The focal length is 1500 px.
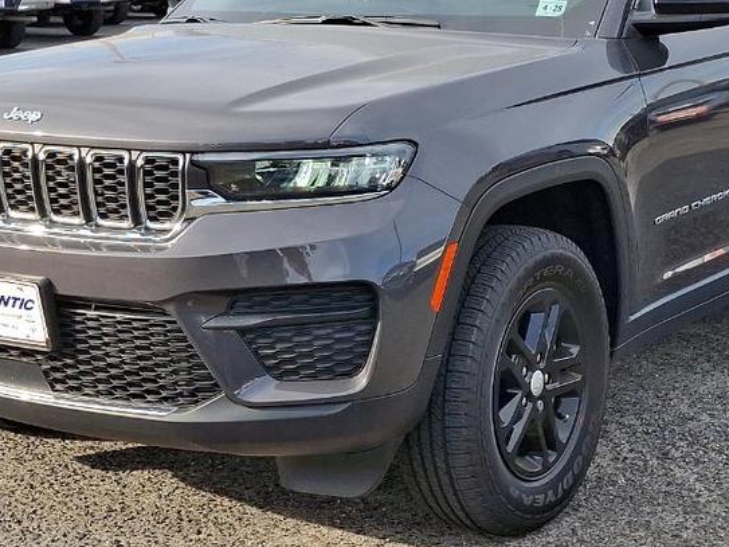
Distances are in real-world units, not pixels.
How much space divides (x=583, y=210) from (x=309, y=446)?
1.21 m

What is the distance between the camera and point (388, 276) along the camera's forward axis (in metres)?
3.36

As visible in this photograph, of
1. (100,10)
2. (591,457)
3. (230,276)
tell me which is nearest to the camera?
(230,276)

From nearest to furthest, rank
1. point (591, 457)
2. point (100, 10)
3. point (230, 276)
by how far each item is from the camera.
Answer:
1. point (230, 276)
2. point (591, 457)
3. point (100, 10)

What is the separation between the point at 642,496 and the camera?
4.22 metres

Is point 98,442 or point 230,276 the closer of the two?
point 230,276

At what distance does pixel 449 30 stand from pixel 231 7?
0.93 meters

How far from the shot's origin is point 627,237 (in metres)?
4.23

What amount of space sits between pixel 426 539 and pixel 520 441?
360 mm

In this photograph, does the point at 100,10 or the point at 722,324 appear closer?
the point at 722,324

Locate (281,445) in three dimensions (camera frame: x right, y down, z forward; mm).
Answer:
(-191, 394, 3459)

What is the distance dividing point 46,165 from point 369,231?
809 millimetres

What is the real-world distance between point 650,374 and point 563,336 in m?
1.44

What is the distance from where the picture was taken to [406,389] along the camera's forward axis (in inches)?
136

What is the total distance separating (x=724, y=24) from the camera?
14.9 feet

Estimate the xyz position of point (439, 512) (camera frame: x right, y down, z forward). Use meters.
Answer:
(0.19, 0.60, 3.81)

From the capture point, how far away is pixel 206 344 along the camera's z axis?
3.40 metres

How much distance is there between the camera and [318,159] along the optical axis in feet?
11.1

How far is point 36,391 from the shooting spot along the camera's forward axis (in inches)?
144

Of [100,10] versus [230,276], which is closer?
[230,276]

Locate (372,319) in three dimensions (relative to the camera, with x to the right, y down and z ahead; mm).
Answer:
(18, 103, 3402)

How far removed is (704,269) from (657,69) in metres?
0.72

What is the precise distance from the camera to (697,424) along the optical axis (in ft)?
15.8
